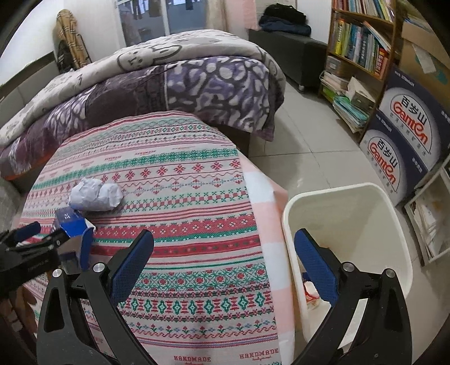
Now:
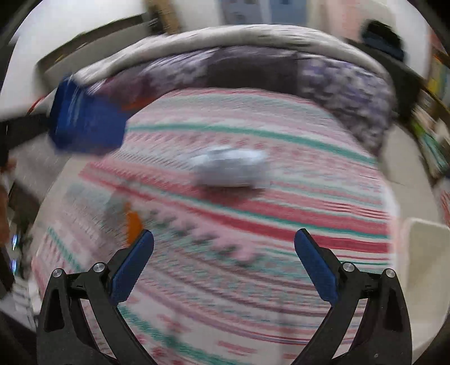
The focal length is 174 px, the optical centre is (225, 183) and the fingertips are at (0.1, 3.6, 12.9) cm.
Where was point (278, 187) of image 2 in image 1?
[127, 211]
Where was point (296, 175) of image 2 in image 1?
[144, 195]
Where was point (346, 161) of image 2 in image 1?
[198, 162]
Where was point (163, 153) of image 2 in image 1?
[50, 204]
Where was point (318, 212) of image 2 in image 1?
[162, 224]
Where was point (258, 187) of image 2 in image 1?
[110, 216]
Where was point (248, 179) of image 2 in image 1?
[99, 212]
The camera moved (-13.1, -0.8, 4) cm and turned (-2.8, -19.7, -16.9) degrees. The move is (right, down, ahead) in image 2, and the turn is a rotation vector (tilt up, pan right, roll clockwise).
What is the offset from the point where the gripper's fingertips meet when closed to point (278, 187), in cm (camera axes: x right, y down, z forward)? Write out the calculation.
In image 1: (127, 211)
Lens distortion: too large to triangulate
Depth by eye ≈ 22.1 cm
Right of the camera ≈ 7.0 cm
Down from the camera ≈ 0.5 cm
From the fingertips = (right, down, depth) - fingertips = (7.0, 0.5, 22.1) - (0.1, 3.6, 12.9) = (6.9, -3.1, 9.2) cm
Is that point where the fingertips would close? no
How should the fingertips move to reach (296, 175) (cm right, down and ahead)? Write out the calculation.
In image 1: (144, 195)
Lens distortion: too large to triangulate
Depth by eye ≈ 22.6 cm
Right of the camera ≈ 9.8 cm
Down from the camera ≈ -1.1 cm
From the fingertips = (right, down, depth) - fingertips = (9.8, -1.1, 22.6) - (0.1, 3.6, 12.9) = (9.7, -4.7, 9.7) cm
Is that point where the fingertips would close? no
